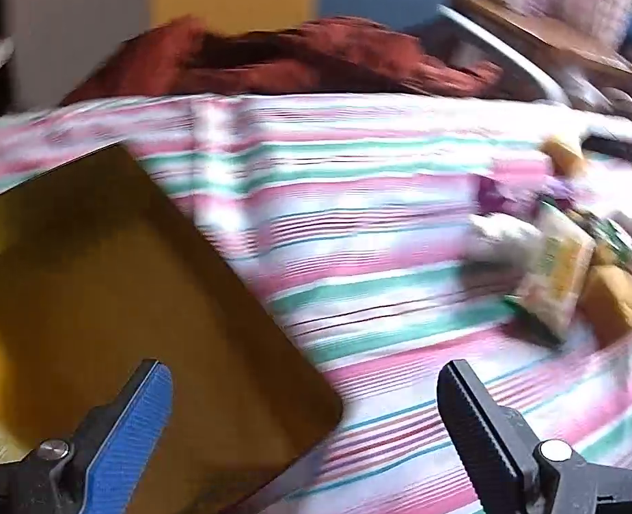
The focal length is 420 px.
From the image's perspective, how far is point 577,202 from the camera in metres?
0.43

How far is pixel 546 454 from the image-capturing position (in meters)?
0.07

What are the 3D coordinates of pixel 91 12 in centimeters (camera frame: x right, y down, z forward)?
(-51.2, -56.0, 74.6)

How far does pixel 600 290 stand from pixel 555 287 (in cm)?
5.5

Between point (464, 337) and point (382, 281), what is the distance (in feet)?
0.24

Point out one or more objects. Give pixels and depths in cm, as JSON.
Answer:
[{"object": "striped cloth", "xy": [382, 195], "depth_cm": 38.2}]

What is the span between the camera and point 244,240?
336mm

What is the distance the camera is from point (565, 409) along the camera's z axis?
246 mm

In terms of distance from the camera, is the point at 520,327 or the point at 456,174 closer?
the point at 520,327

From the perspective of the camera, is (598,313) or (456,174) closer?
(598,313)

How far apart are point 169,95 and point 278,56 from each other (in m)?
0.17

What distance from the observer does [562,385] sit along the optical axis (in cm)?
25.9

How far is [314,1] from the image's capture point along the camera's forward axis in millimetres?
873

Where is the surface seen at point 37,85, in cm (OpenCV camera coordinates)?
(-67.9, -41.8, 80.3)

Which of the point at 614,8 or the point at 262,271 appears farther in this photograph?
the point at 614,8

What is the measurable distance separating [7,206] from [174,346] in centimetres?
18.4

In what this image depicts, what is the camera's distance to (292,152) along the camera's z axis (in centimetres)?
40.9

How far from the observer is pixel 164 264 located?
0.30m
